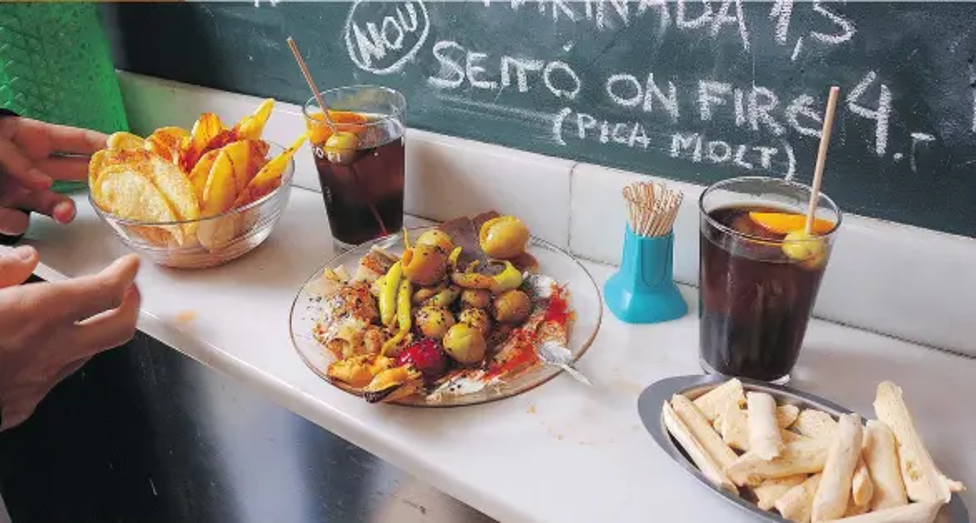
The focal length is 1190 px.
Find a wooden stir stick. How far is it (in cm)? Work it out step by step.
Position in the image: (335, 134)
Edge pixels: (288, 37), (385, 235)
Apparent span = sqrt((385 - 288)^2 + (235 - 37)^2) = 220 px
Physical span ≈ 15.3 cm
Depth = focal length * physical span / apparent span = 1190 * 15.3 / 220 = 82.8 cm
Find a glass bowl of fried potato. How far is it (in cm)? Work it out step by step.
Position in the image: (194, 189)
Edge pixels: (92, 204), (292, 175)
Apparent span = sqrt((292 - 92)^2 + (204 - 175)^2) = 202 px
Physical span ≈ 13.7 cm
Depth = focal length * physical span / apparent span = 1190 * 13.7 / 202 = 80.7 cm
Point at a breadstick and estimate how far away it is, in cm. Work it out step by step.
Position in the image: (911, 450)
Edge pixels: (880, 383), (940, 502)
Apparent span = sqrt((940 - 880)^2 + (502 - 383)^2) = 133 px
Physical span ≈ 6.8 cm
Depth = focal length * physical span / apparent span = 1190 * 6.8 / 133 = 60.8 cm
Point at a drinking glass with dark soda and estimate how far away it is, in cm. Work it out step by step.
Position in the image: (760, 273)
Edge pixels: (745, 377), (773, 179)
Apparent span = sqrt((773 - 745)^2 + (377 - 179)^2) = 200 px
Physical span ≈ 11.4 cm
Depth = focal length * physical span / apparent span = 1190 * 11.4 / 200 = 67.8 cm
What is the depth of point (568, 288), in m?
0.77
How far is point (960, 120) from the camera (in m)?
0.67
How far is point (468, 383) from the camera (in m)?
0.69
